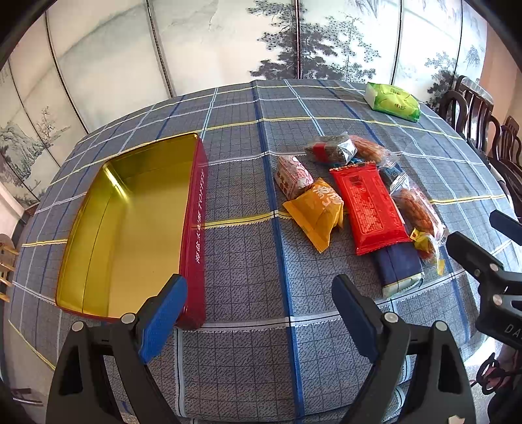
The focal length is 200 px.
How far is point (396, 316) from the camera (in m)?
0.063
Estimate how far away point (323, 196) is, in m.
0.182
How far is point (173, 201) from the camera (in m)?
0.245
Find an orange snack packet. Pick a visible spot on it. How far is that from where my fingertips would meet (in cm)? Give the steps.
Where the fingertips would meet: pixel (259, 273), depth ~ 13.1 cm
Orange snack packet: pixel (316, 211), depth ~ 18.7 cm
Forward = object depth - fingertip depth = 18.7 - 13.1 = 5.6 cm
Right of the fingertips ~ 5.4 cm
Down from the fingertips ~ -4.5 cm
Distance = sqrt(forward**2 + right**2 + down**2) = sqrt(5.6**2 + 5.4**2 + (-4.5)**2) = 9.0 cm
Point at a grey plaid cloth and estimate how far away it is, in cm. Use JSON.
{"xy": [274, 352], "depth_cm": 14.0}
